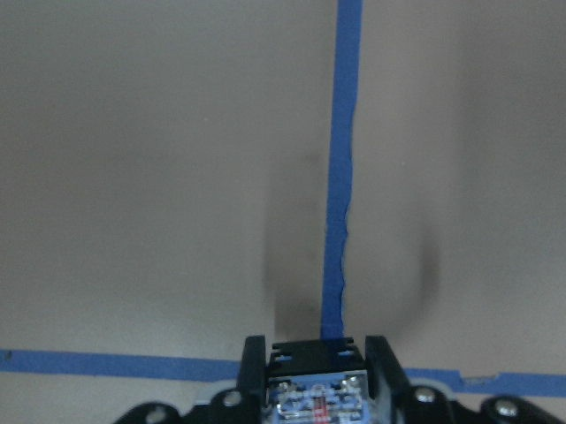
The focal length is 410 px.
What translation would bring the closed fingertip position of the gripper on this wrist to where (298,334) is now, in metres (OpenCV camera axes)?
(-0.006, -0.007, 0.012)

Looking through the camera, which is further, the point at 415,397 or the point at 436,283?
the point at 436,283

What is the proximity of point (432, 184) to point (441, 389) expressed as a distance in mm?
79

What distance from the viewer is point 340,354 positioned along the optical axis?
145mm

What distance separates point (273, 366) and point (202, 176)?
0.079 meters

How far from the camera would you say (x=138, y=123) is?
16.9cm

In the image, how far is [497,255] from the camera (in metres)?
0.169

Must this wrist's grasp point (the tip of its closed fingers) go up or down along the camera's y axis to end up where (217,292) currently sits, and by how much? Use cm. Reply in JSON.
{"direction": "up", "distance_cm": 2.4}

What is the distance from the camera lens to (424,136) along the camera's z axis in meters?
0.166

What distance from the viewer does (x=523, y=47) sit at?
0.163 m

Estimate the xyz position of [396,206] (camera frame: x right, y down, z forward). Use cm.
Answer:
(4.6, -0.3, 16.8)

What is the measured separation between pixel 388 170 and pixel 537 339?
0.094m

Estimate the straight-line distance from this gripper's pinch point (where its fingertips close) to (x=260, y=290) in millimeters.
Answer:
36

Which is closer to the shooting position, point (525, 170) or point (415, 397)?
point (415, 397)

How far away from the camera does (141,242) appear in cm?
17.2

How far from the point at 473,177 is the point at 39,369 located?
7.88 inches

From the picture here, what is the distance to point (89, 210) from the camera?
17.1 cm

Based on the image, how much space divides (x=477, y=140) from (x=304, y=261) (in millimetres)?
86

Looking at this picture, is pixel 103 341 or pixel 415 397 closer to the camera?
pixel 415 397

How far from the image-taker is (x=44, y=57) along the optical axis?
0.168 metres

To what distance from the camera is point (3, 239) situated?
17.3cm

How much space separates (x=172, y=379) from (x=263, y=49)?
143mm

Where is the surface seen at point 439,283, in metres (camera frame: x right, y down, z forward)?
(0.064, 0.029, 0.170)

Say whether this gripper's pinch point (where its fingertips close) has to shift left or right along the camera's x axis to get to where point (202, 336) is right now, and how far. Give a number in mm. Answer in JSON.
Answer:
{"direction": "left", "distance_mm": 47}

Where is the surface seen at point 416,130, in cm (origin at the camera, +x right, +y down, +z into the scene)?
(5.3, -3.4, 16.6)
